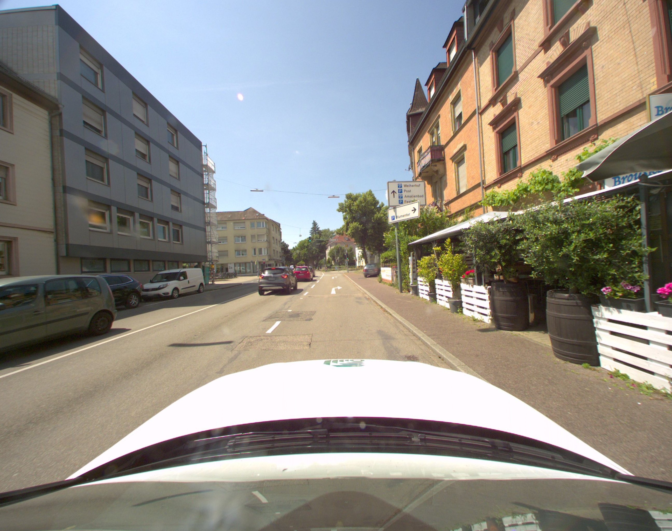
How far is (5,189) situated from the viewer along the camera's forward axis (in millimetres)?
10479

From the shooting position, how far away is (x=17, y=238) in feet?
34.8

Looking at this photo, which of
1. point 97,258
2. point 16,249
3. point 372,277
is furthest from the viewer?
point 372,277

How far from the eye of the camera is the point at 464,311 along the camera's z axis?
659 cm

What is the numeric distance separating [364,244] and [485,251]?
3357 centimetres

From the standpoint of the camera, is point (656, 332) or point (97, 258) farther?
point (97, 258)

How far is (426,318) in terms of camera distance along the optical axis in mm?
6684

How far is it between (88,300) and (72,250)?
29.1 feet

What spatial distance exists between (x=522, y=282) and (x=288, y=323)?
18.0ft

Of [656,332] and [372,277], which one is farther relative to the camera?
[372,277]

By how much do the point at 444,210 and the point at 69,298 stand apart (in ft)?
51.4

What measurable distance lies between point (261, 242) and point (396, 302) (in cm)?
4931

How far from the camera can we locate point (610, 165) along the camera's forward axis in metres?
3.35

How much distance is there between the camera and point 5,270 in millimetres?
11746

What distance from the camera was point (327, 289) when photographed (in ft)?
54.9

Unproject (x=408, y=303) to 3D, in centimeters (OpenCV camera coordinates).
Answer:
(245, 140, 912)

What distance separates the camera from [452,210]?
1471 cm

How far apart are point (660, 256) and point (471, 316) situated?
3.42m

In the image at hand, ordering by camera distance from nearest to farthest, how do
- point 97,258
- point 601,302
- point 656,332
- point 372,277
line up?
point 656,332, point 601,302, point 97,258, point 372,277

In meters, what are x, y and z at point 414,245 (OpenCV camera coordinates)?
(3.01, -0.73, 10.31)

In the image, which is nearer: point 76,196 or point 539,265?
point 539,265

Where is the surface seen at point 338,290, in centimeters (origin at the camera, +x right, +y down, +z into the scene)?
(-16, 163, 1571)

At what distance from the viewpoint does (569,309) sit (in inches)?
132
